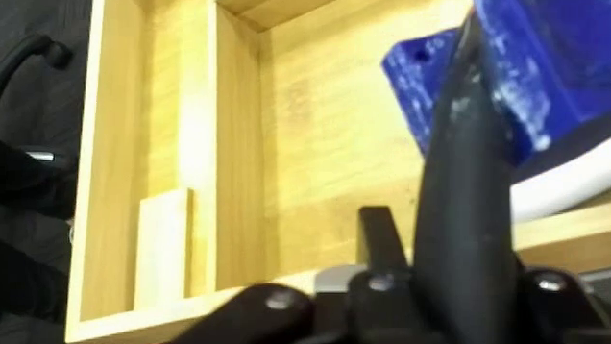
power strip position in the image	no power strip in view
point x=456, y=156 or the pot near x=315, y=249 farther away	not in view
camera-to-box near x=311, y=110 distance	31 centimetres
